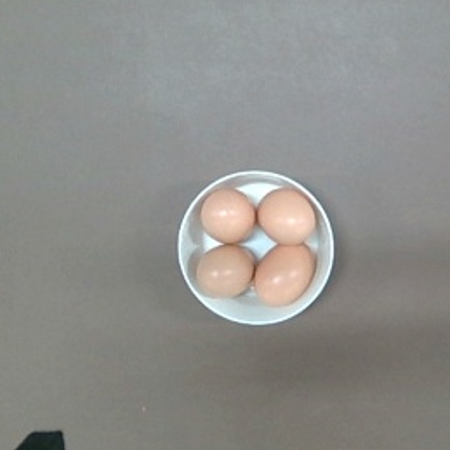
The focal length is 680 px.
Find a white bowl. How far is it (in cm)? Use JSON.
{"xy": [245, 308], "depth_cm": 53.4}
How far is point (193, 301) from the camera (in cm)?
56.6
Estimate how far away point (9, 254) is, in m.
0.563
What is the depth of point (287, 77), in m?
0.542
